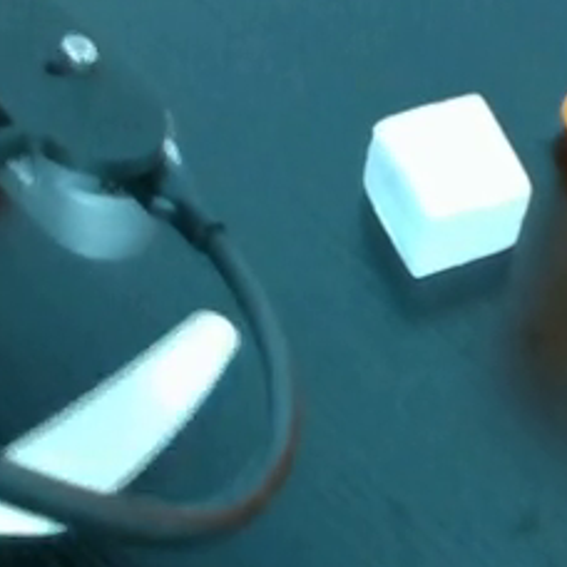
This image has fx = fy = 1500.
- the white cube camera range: 409 millimeters
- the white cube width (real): 44 millimeters
